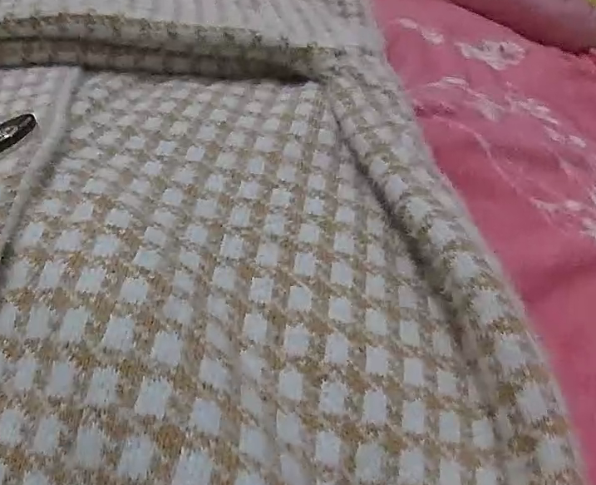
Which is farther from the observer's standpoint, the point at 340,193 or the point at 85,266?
the point at 340,193

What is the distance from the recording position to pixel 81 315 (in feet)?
0.411

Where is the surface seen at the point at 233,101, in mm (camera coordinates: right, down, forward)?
(-27, -67, 235)

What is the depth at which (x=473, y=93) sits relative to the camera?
336 mm

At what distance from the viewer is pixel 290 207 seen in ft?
0.591

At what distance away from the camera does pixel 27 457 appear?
0.317ft

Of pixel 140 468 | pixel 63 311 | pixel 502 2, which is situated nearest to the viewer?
pixel 140 468

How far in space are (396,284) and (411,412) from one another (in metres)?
0.045

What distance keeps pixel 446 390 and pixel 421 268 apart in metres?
0.045

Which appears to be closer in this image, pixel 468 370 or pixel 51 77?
pixel 468 370

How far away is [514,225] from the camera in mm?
241

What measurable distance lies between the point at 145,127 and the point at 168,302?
0.104 metres

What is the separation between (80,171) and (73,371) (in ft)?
0.295

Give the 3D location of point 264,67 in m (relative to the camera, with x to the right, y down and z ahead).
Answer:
(-0.012, -0.088, 0.251)

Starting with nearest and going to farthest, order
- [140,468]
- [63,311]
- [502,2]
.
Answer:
1. [140,468]
2. [63,311]
3. [502,2]

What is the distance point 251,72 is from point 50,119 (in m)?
0.102

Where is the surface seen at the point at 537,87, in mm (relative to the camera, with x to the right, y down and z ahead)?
(227, -151, 426)

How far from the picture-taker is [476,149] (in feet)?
0.897

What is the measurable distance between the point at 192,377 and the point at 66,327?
0.037 metres

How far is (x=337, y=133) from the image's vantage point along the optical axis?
220 mm

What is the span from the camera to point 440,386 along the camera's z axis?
144 mm

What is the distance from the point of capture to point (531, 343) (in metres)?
0.143

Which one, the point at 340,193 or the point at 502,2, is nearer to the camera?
the point at 340,193
